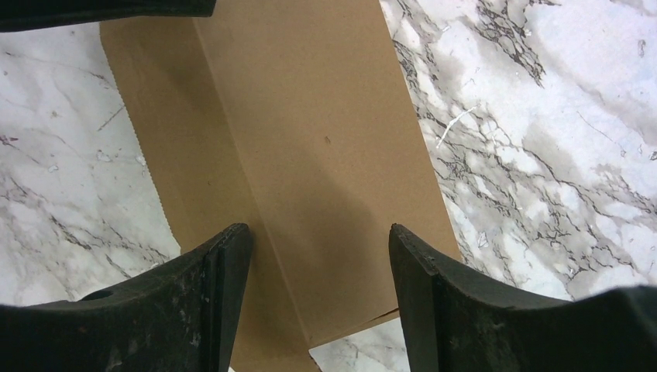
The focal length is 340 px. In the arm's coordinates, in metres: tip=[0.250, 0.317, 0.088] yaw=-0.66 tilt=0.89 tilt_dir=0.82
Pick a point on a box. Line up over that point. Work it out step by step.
Box: pixel (263, 91)
Spot straight below the gripper: (317, 228)
Offset right in the picture ≈ -0.025 m
Offset up in the picture ≈ 0.064 m
Picture right, in the arm's axes = (cos(yaw), sin(yaw)) = (cos(-0.66), sin(-0.66)) = (0.790, -0.613)
Picture up, in the arm's axes = (-sin(yaw), cos(yaw)) = (0.613, 0.790)
Move = offset right × picture right + offset up × picture up = -0.025 × (0.790, -0.613) + 0.064 × (0.613, 0.790) = (0.019, 0.066) m
Target = tip + move = (0.250, 0.317) + (0.019, 0.066) = (0.269, 0.383) m
Distance to move = √(0.019² + 0.066²) = 0.069 m
Lined up to begin with (within 0.02 m)? 0.069 ≥ 0.02, so no
